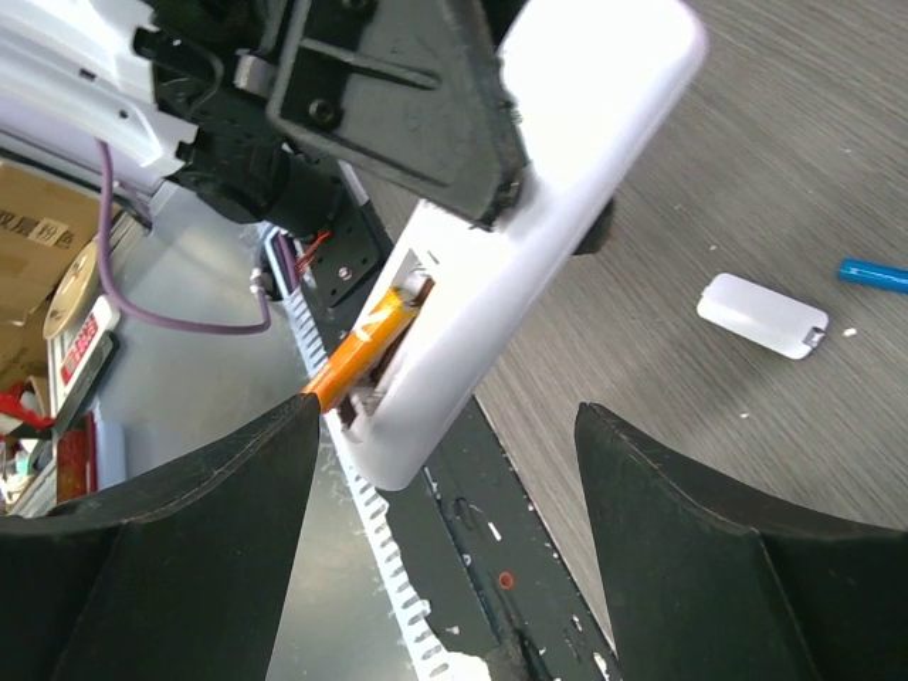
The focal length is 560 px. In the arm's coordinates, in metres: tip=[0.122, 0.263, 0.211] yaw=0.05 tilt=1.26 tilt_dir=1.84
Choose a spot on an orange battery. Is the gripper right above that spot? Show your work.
Orange battery: pixel (392, 315)
Going straight down, the gripper lands at: (445, 407)
Gap right in the picture ≈ -0.005 m
Gap up in the picture ≈ 0.022 m
Picture right, in the arm's axes = (cos(yaw), sin(yaw)) = (cos(0.05), sin(0.05)) = (0.999, 0.050)
Picture up, in the arm's axes = (-sin(yaw), cos(yaw)) = (-0.050, 0.999)
Move = gap right × picture right + gap up × picture up = -0.005 × (0.999, 0.050) + 0.022 × (-0.050, 0.999) = (-0.006, 0.022) m
New position = tip + move = (0.122, 0.263) + (-0.006, 0.022) = (0.116, 0.285) m
Length of the move = √((-0.006)² + 0.022²) = 0.023 m
Lined up (within 0.02 m)? 0.023 ≥ 0.02, so no
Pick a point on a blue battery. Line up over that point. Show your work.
Blue battery: pixel (874, 275)
Going straight down, the gripper lands at: (445, 407)
Gap right in the picture ≈ 0.112 m
Gap up in the picture ≈ 0.078 m
Picture right, in the arm's axes = (cos(yaw), sin(yaw)) = (cos(0.05), sin(0.05)) = (0.999, 0.050)
Picture up, in the arm's axes = (-sin(yaw), cos(yaw)) = (-0.050, 0.999)
Move = gap right × picture right + gap up × picture up = 0.112 × (0.999, 0.050) + 0.078 × (-0.050, 0.999) = (0.108, 0.084) m
New position = tip + move = (0.122, 0.263) + (0.108, 0.084) = (0.230, 0.347) m
Length of the move = √(0.108² + 0.084²) = 0.137 m
Lined up already (within 0.02 m)? 0.137 ≥ 0.02, so no
